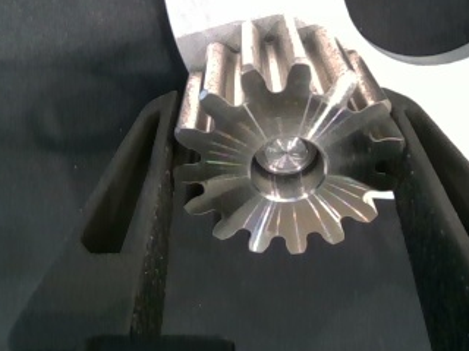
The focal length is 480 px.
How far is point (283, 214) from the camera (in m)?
0.110
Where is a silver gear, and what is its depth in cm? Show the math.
Position in the image: (287, 127)
Edge pixels: (183, 99), (384, 177)
Apparent span = sqrt((384 - 183)^2 + (177 - 99)^2) = 216 px
True span: about 4.8 cm
Depth = focal length * true span / apparent span = 480 * 4.8 / 216 = 10.7 cm
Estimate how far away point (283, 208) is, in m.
0.109
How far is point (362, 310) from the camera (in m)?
0.177
